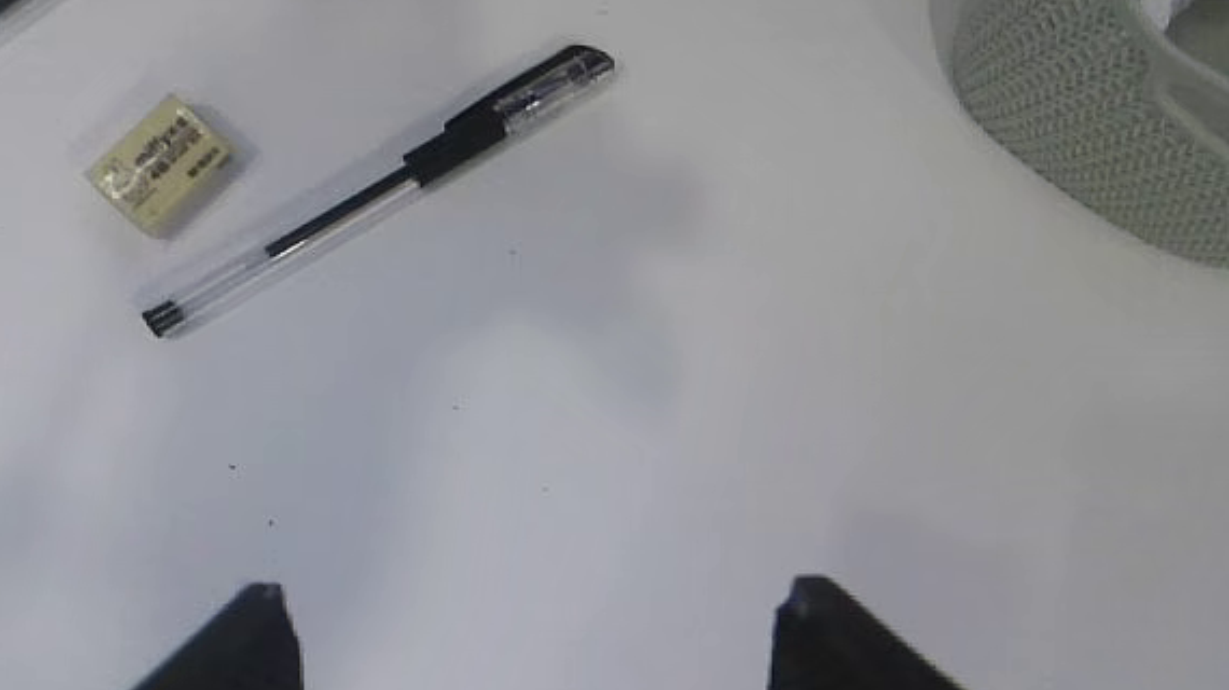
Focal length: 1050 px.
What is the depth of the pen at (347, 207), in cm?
29.7
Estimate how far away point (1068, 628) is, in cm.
32.9
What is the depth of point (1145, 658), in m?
0.333
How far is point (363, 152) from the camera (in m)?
0.302
